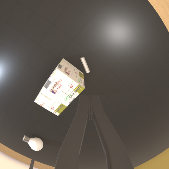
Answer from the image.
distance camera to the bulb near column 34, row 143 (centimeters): 32.0
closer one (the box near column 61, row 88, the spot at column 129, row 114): box near column 61, row 88
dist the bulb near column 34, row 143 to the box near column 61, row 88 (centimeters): 30.9
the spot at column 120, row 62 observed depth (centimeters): 23.0
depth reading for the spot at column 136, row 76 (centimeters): 24.9
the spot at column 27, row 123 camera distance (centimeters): 31.8
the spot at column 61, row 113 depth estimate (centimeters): 29.7
